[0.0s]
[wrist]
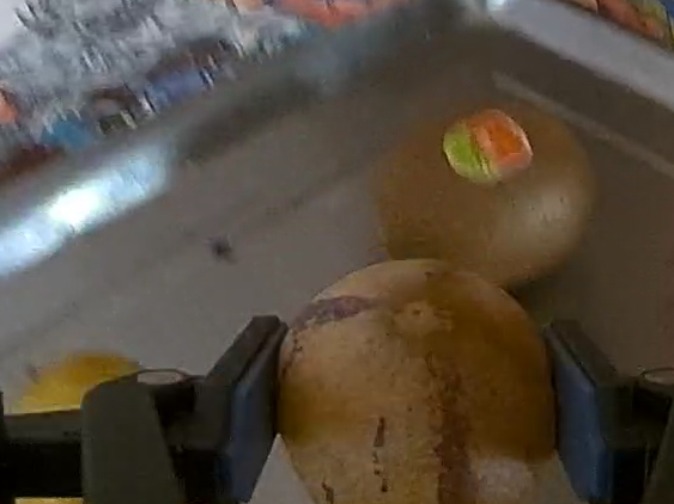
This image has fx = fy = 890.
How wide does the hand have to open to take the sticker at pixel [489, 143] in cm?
Approximately 2.2 centimetres

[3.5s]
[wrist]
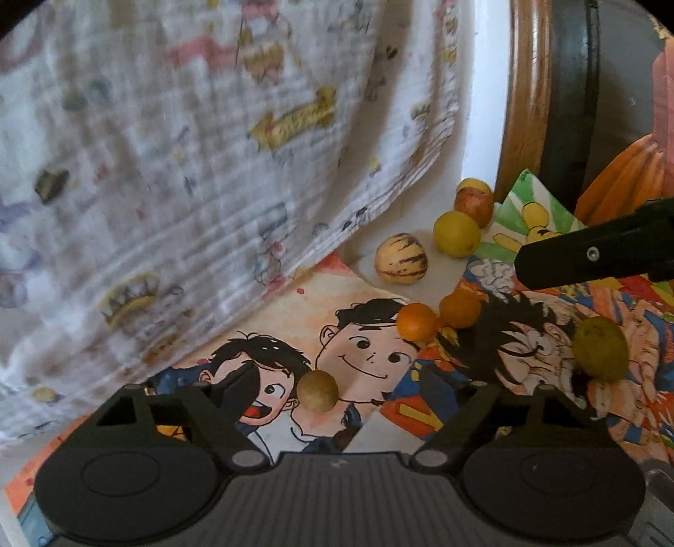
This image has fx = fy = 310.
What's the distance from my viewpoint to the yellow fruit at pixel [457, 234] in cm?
Approximately 34.5 centimetres

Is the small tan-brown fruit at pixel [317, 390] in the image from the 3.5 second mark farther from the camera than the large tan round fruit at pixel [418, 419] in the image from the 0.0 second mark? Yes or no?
Yes

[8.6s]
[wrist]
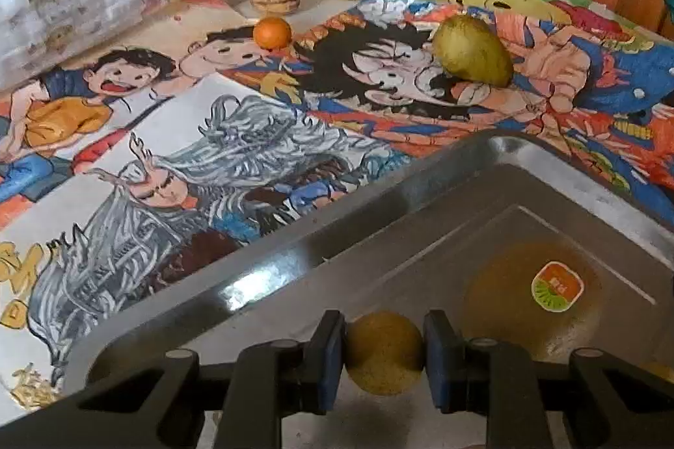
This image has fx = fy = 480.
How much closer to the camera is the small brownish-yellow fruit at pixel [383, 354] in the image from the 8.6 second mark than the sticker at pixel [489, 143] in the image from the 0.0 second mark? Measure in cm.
10.0 centimetres

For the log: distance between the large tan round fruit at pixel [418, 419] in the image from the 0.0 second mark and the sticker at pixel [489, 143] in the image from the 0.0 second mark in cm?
Approximately 12.2 centimetres

